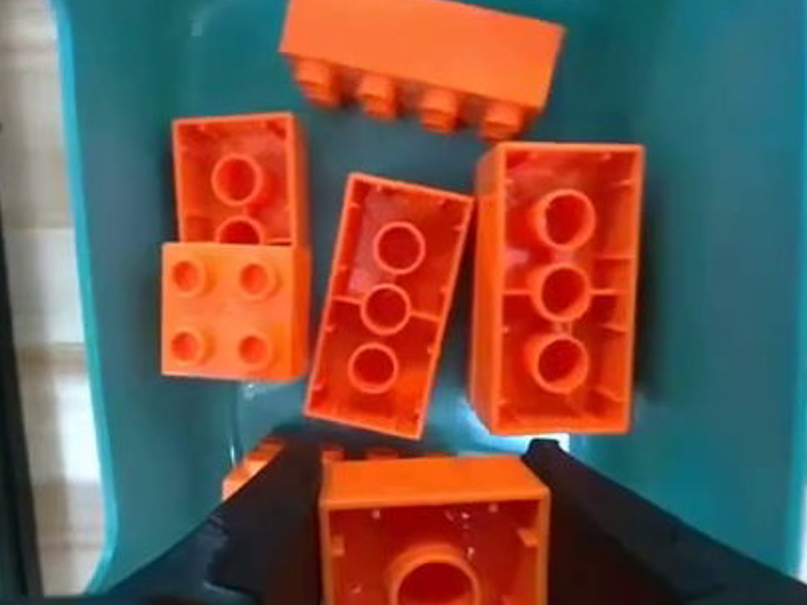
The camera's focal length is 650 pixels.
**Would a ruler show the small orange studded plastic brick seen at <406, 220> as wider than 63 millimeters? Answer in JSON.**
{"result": false}

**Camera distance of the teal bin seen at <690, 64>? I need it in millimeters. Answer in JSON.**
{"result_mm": 136}

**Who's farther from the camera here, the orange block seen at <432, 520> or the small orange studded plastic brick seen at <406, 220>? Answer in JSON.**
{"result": "small orange studded plastic brick"}

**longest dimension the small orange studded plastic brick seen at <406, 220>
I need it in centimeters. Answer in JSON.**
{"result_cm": 6.3}

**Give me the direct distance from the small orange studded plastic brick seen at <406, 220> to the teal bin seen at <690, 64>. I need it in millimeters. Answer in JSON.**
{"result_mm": 71}

